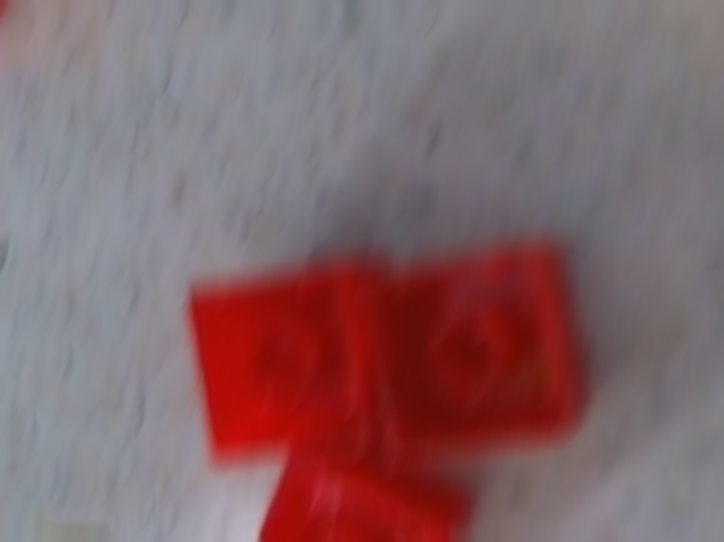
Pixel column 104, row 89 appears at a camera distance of 0.216 meters.
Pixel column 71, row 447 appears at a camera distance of 0.226 meters.
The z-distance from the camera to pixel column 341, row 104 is 0.194 meters.
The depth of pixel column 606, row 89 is 0.173 meters.
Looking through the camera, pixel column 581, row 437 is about 0.180 meters away.
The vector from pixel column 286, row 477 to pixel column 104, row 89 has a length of 0.093 meters.
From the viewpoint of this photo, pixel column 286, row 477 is 0.179 meters away.
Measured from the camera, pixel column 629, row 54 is 0.170 meters away.
